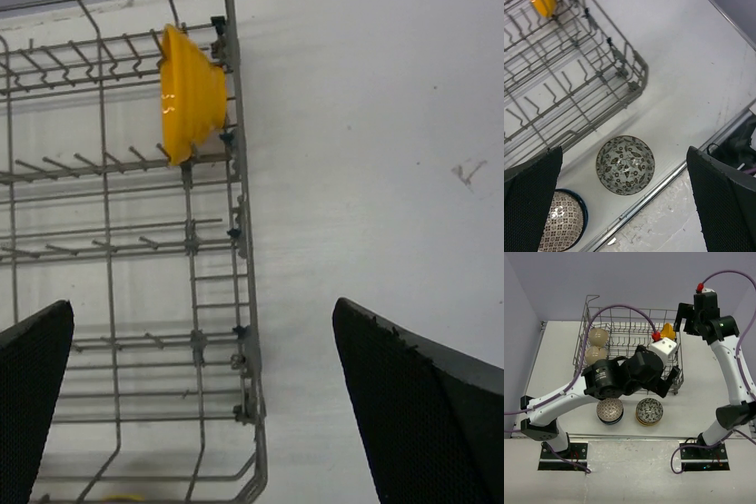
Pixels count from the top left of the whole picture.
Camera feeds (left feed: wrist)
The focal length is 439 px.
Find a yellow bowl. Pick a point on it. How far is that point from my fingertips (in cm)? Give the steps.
Where the fingertips would meet: at (202, 296), depth: about 14.9 cm
Yellow bowl: at (190, 93), depth: about 34.8 cm
Ahead = object depth - fingertip depth = 34.8 - 14.9 = 19.9 cm
Right of the fingertips: about -1.2 cm
Down from the fingertips: about -13.8 cm
Straight-line distance = sqrt(ahead^2 + right^2 + down^2) = sqrt(19.9^2 + (-1.2)^2 + (-13.8)^2) = 24.2 cm
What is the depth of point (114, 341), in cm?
46.6
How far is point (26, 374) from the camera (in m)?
0.109
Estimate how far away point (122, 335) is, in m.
0.470
